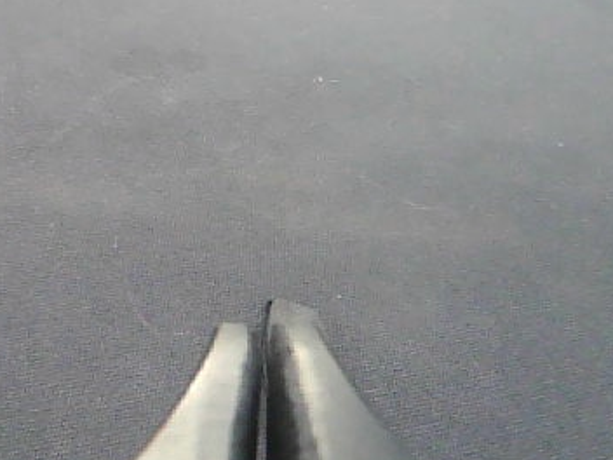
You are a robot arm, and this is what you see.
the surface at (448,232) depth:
20.8 in
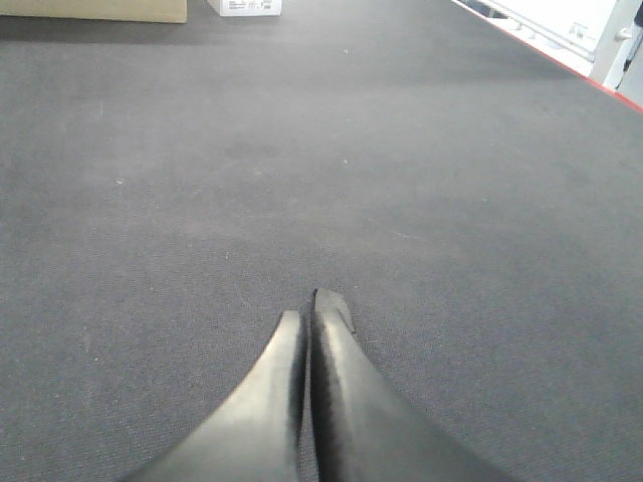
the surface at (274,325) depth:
16.8 in
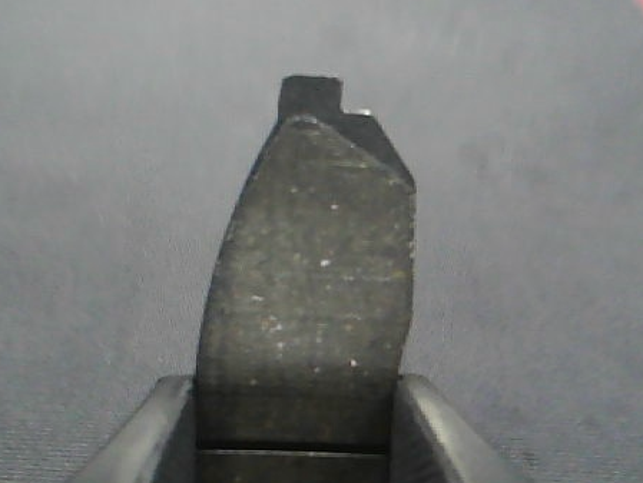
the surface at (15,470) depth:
12.8 in
